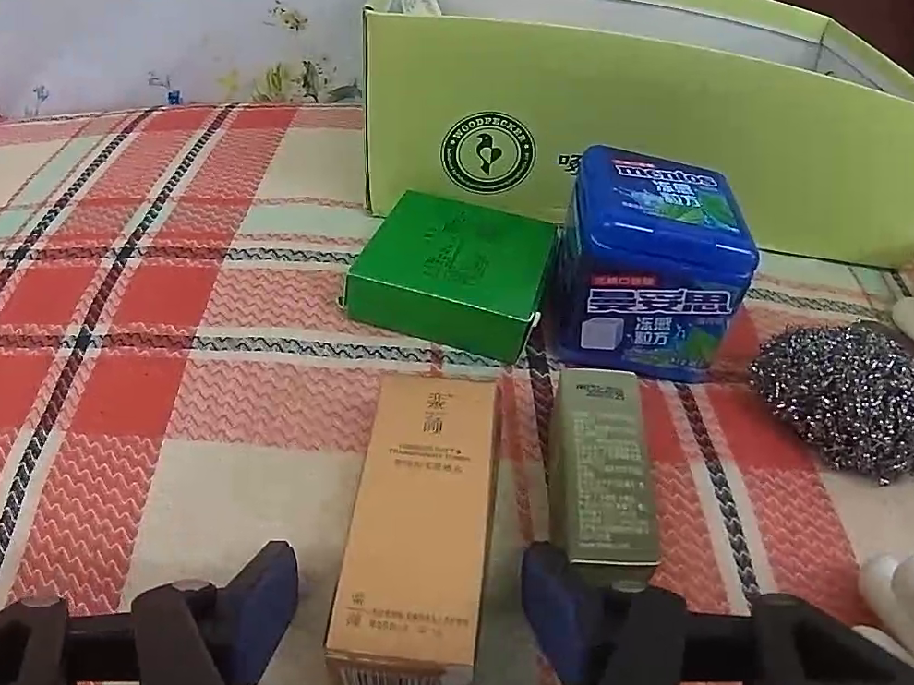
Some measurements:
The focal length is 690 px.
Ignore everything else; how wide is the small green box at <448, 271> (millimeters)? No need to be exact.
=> 61 mm.
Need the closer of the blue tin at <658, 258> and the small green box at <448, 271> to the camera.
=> The blue tin.
